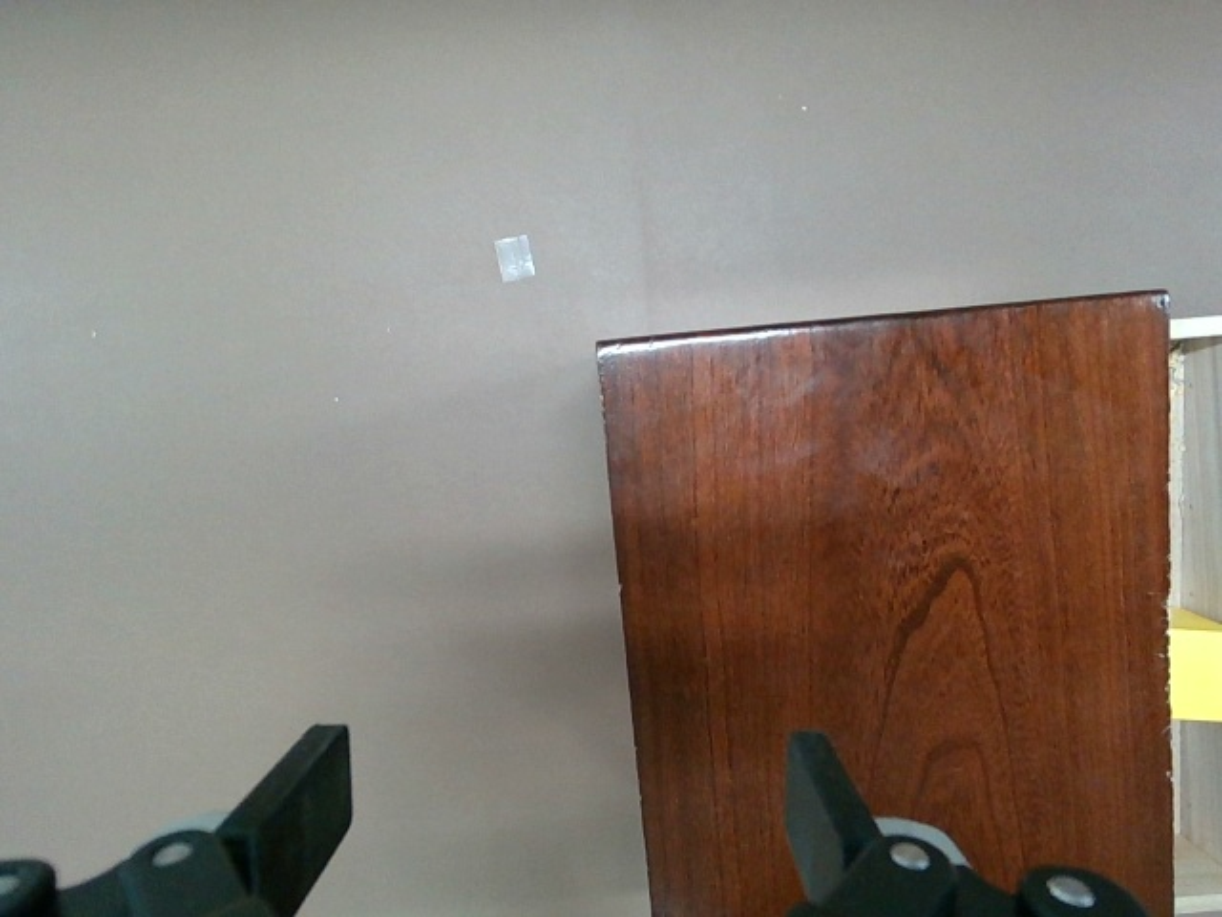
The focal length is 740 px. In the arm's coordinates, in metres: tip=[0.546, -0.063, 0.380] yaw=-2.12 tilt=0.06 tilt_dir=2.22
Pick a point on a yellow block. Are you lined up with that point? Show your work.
Yellow block: at (1194, 665)
Going straight down, the gripper lands at: (614, 477)
Offset right in the image ≈ 0.306 m
Offset up in the image ≈ -0.079 m
Image right, in the arm's axes = (cos(yaw), sin(yaw)) = (cos(-2.12), sin(-2.12)) = (-0.522, -0.853)
Image up, in the arm's axes = (-sin(yaw), cos(yaw)) = (0.853, -0.522)
Move = offset right × image right + offset up × image up = 0.306 × (-0.522, -0.853) + (-0.079) × (0.853, -0.522) = (-0.227, -0.220) m
New position = tip + move = (0.546, -0.063) + (-0.227, -0.220) = (0.319, -0.283) m
Distance to move = √((-0.227)² + (-0.220)²) = 0.316 m
Lined up (within 0.02 m)? 0.316 ≥ 0.02, so no
